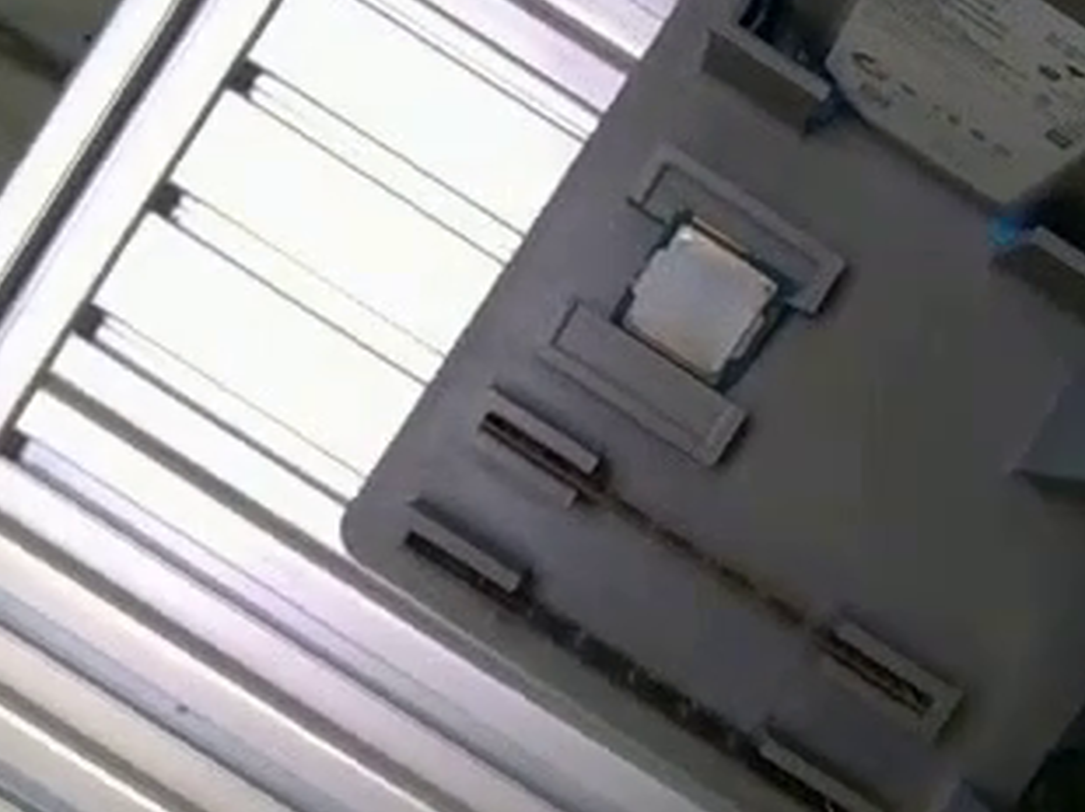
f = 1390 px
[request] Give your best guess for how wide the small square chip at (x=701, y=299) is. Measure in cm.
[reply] I'd say 3.4 centimetres.
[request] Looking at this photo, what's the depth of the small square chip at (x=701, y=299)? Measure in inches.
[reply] Looks like 14.2 inches.
